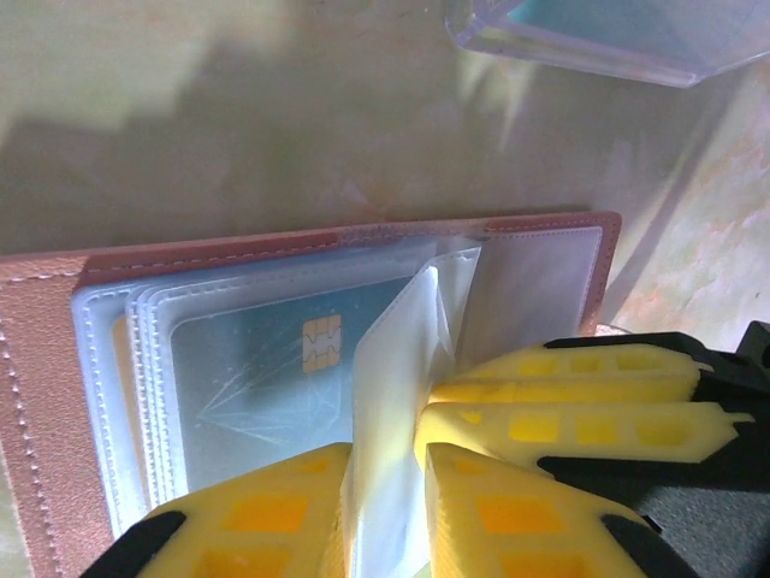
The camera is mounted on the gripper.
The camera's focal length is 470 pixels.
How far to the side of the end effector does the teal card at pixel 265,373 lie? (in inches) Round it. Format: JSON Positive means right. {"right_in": -1}
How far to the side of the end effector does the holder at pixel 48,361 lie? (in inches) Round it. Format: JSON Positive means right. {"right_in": -2}
